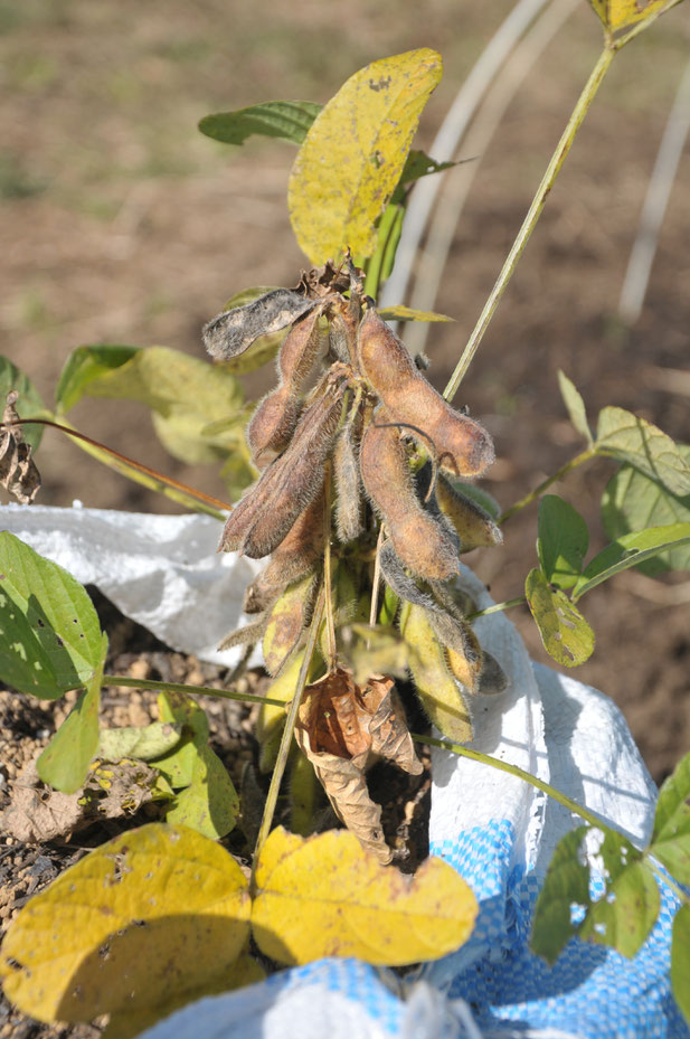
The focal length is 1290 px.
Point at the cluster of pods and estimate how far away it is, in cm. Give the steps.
Location: (359, 488)
Edges: (302, 276), (446, 733)
Size in pixels = sqrt((446 - 302)**2 + (733 - 276)**2) = 479 px
Real size ~ 14.1 cm
Depth = focal length * real size / size in pixels = 1290 * 14.1 / 479 = 38.0 cm
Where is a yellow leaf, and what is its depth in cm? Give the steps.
Location: (355, 903)
Edges: (256, 887), (473, 921)
Size in pixels = sqrt((473 - 256)**2 + (921 - 887)**2) = 220 px
Real size ~ 5.7 cm
Depth = focal length * real size / size in pixels = 1290 * 5.7 / 220 = 33.4 cm
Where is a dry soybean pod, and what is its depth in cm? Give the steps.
Location: (419, 400)
Edges: (359, 327), (482, 472)
Size in pixels = sqrt((482 - 359)**2 + (472 - 327)**2) = 190 px
Real size ~ 5.4 cm
Depth = focal length * real size / size in pixels = 1290 * 5.4 / 190 = 36.7 cm
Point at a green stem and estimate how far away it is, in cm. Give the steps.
Location: (530, 218)
Edges: (446, 399), (611, 47)
Size in pixels = sqrt((611 - 446)**2 + (399 - 47)**2) = 389 px
Real size ~ 11.6 cm
Depth = focal length * real size / size in pixels = 1290 * 11.6 / 389 = 38.5 cm
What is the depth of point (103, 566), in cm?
48.2
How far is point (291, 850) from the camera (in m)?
0.352
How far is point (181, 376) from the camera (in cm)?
50.5
